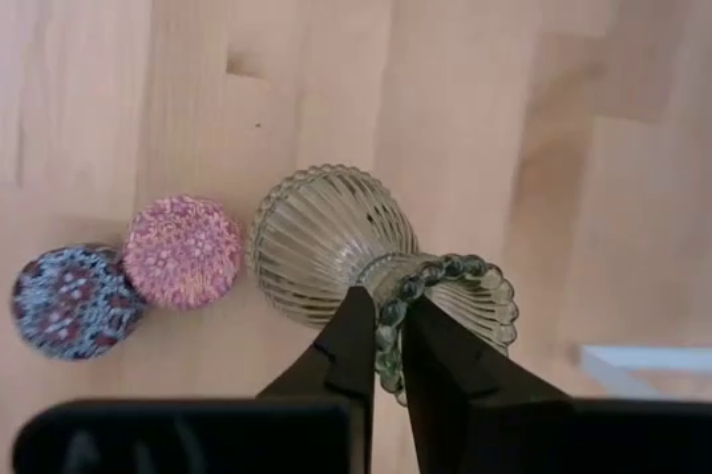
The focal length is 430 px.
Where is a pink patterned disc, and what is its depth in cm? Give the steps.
Pixel: (183, 243)
Edge pixels: (182, 195), (182, 308)
Size in the image = 308 - 195 = 113 px
Actual size ~ 5.9 cm
Distance = focal length * actual size / size in the image = 430 * 5.9 / 113 = 22.5 cm
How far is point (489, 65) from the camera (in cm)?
26.9
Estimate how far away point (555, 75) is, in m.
0.27
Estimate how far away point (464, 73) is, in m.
0.27
